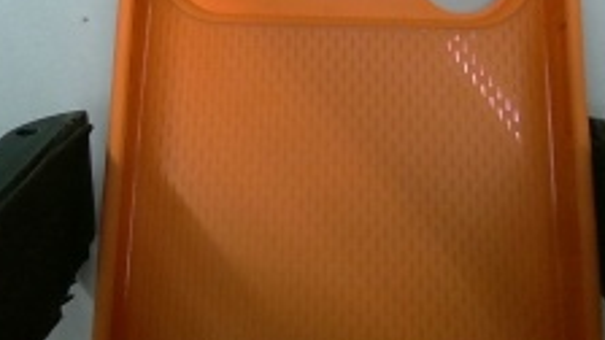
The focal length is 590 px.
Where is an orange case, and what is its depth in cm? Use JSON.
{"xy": [349, 279], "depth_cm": 8.5}
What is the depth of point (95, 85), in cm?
10.7
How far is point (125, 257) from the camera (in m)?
0.087
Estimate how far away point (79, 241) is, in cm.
8.3
